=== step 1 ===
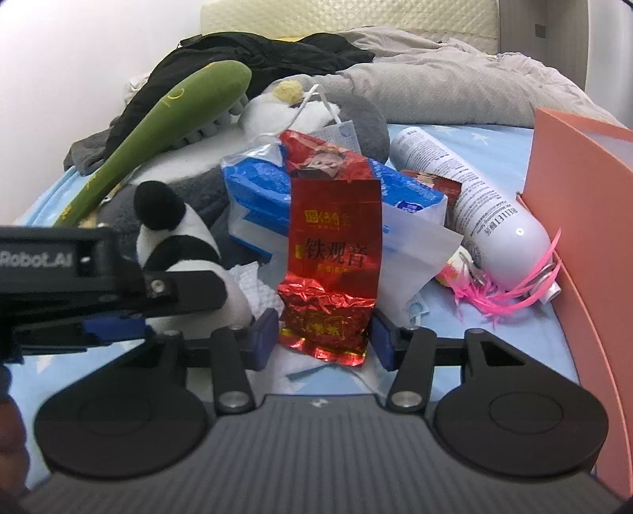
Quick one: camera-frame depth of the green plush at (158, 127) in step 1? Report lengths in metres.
0.206
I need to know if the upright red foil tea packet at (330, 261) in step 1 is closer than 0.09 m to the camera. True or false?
False.
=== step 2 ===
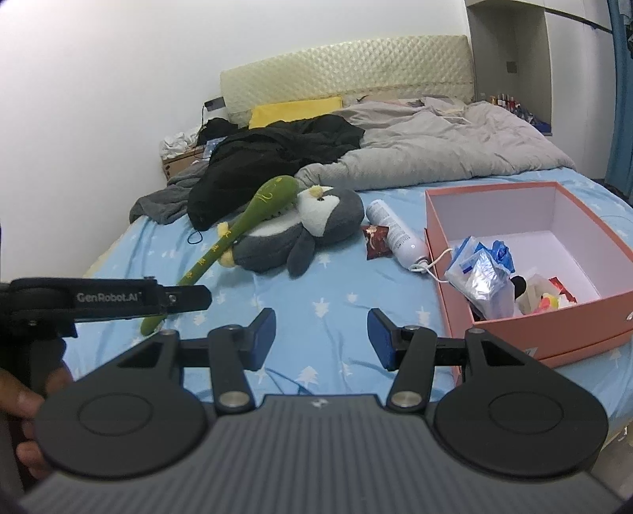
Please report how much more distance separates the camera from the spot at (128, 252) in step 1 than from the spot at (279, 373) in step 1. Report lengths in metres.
0.060
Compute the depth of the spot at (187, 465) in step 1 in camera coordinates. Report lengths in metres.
0.035
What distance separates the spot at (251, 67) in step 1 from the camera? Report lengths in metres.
0.428
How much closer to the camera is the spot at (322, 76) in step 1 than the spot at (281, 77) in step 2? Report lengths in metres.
1.369
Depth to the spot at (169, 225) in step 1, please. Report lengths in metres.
0.156
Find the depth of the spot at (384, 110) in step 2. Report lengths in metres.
1.143
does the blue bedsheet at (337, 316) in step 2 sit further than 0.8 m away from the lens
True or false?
False.
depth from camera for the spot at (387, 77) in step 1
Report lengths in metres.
0.412
